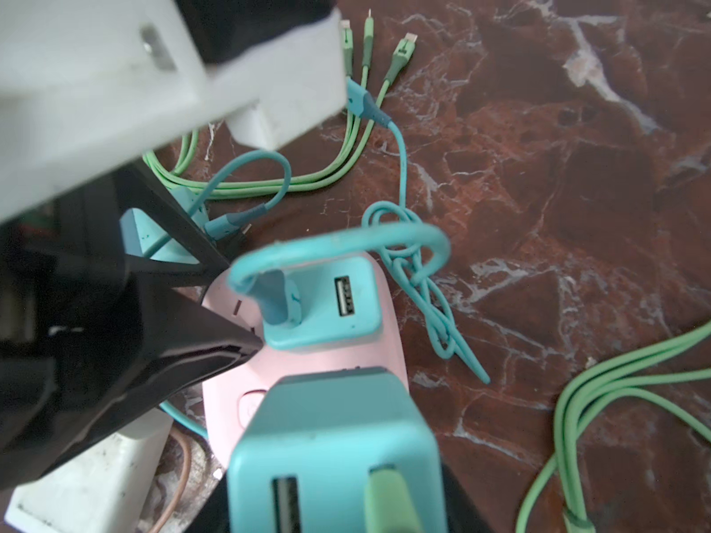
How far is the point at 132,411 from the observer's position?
0.316 ft

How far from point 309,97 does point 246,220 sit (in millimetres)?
127

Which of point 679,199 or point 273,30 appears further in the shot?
point 679,199

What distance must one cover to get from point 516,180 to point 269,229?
0.500ft

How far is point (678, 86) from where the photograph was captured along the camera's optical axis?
19.3 centimetres

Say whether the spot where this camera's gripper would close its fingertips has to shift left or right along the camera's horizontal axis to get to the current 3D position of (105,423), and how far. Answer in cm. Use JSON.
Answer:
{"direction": "left", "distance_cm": 7.1}

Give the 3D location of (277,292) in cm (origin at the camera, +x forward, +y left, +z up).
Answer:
(8.3, 2.2, -0.7)

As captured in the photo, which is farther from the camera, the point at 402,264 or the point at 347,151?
the point at 347,151

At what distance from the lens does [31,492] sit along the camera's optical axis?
0.430 feet

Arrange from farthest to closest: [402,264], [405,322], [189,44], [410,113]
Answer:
1. [410,113]
2. [405,322]
3. [402,264]
4. [189,44]

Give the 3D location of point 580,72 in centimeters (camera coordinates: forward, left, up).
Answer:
(19.8, -13.9, 11.3)

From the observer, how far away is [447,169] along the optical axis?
190 millimetres

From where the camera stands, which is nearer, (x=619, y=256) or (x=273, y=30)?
(x=273, y=30)

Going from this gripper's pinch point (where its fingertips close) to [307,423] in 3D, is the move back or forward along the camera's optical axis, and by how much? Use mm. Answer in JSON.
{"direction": "back", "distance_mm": 31}

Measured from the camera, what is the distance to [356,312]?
3.87 inches

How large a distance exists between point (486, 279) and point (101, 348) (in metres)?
0.173

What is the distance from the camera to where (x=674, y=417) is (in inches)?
6.23

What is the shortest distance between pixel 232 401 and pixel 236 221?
0.302 feet

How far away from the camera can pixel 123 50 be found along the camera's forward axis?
0.146 feet

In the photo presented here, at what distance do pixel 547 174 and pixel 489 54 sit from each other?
0.085 meters

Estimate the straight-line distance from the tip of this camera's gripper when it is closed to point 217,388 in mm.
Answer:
75

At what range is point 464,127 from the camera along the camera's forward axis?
19.5 centimetres

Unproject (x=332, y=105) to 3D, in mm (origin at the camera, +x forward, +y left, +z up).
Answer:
(69, 6, 34)

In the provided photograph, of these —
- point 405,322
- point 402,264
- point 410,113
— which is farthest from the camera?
point 410,113

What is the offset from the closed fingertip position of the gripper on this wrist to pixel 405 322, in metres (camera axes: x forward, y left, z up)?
(0.079, -0.035, 0.021)

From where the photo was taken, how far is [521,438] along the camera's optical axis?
0.159 m

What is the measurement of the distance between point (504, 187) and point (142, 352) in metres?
0.192
